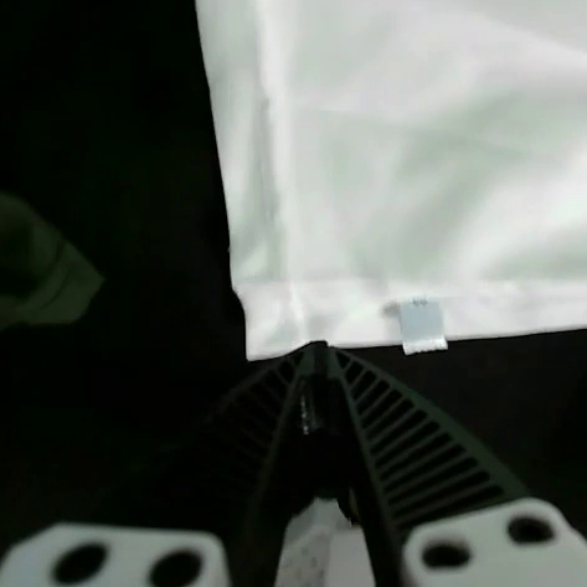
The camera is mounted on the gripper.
How far should the jaws open to grab the small white label at column 423, row 327? Report lengths in meters. Answer: 0.013 metres
